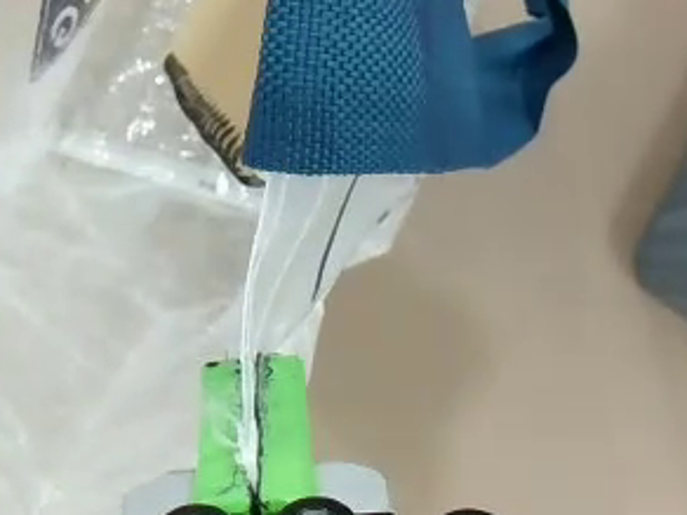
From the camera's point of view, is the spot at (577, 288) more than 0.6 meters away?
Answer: No
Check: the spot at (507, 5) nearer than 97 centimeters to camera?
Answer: Yes
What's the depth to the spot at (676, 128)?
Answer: 40.2 centimeters
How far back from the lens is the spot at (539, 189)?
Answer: 40.2 centimeters
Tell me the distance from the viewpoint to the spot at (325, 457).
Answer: 40.2 centimeters
